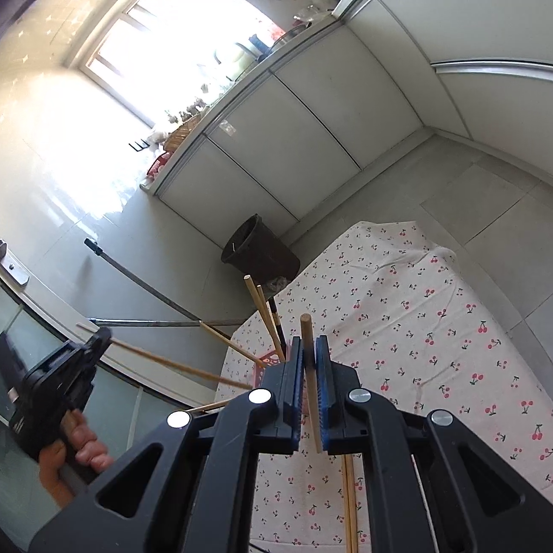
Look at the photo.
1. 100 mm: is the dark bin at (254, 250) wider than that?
Yes
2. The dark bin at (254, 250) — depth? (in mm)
1060 mm
